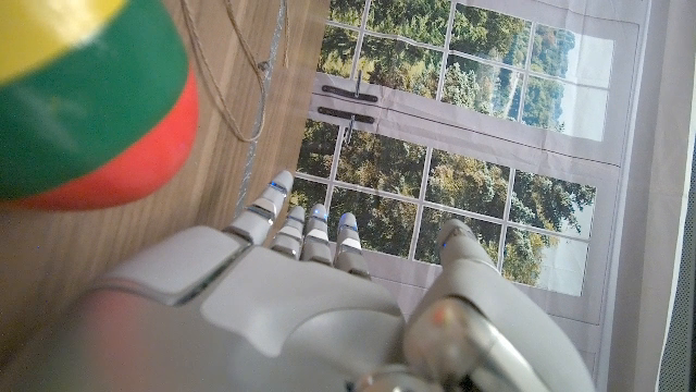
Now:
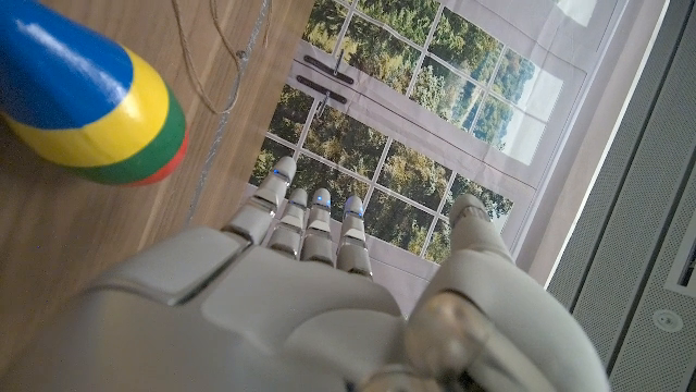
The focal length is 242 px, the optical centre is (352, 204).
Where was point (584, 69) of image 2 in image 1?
[634, 21]
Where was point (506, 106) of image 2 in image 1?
[553, 82]
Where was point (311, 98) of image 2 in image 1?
[336, 126]
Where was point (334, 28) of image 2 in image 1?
[347, 53]
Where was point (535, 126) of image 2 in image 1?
[595, 96]
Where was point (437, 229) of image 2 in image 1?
[509, 239]
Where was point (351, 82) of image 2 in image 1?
[375, 99]
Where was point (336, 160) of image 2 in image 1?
[375, 185]
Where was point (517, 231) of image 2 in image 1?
[611, 219]
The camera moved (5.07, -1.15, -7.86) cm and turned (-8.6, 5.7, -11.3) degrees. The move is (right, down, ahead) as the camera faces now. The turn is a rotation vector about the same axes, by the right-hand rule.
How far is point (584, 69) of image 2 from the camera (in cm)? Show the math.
In image 1: (634, 21)
Lens distortion: small, but non-square pixels can throw off triangulation
Depth by eye ≈ 67.8 cm
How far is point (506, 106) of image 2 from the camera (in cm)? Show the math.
In image 1: (553, 82)
Lens distortion: small, but non-square pixels can throw off triangulation
Depth by eye ≈ 65.9 cm
